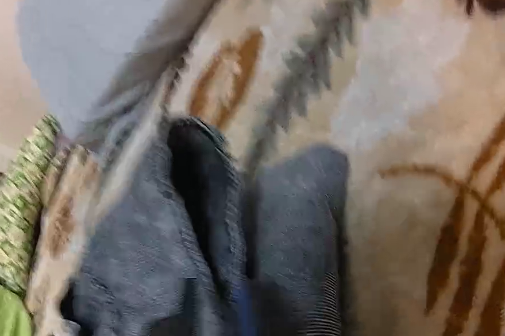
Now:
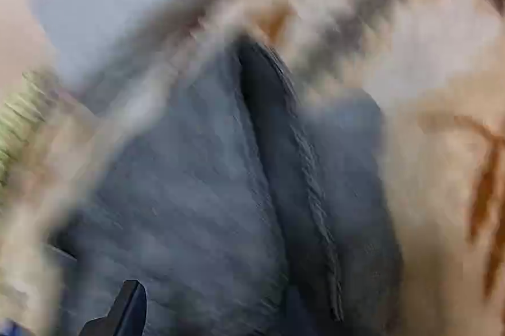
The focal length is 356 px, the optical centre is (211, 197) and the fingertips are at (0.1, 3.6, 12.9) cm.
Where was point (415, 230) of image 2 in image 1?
[374, 299]
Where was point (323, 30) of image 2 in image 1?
[290, 58]
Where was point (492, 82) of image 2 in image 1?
[461, 109]
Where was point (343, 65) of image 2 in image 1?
[310, 99]
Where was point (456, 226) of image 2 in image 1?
[414, 295]
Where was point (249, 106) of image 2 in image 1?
[184, 197]
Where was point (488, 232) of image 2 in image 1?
[448, 298]
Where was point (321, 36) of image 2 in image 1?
[289, 67]
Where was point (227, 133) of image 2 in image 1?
[168, 225]
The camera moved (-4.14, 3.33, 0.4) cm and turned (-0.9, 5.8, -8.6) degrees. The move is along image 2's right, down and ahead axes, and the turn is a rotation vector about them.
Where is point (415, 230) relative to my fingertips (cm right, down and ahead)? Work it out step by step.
Same point in image 1: (374, 299)
Lens distortion: too large to triangulate
Depth by eye: about 13.7 cm
Right of the camera: about 8.9 cm
Down from the camera: about 1.5 cm
From the fingertips = (right, down, depth) - fingertips = (8.9, 1.5, 13.7) - (0.1, 3.6, 12.9) = (8.8, -2.1, 0.8) cm
Would closing now pinch that exact spot? no
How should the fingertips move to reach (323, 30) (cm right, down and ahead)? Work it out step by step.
Same point in image 1: (290, 58)
Lens distortion: too large to triangulate
Depth by eye: about 26.0 cm
Right of the camera: about 9.2 cm
Down from the camera: about -13.8 cm
From the fingertips = (right, down, depth) - fingertips = (9.2, -13.8, 26.0) - (0.1, 3.6, 12.9) = (9.1, -17.4, 13.1) cm
Would closing now pinch that exact spot? no
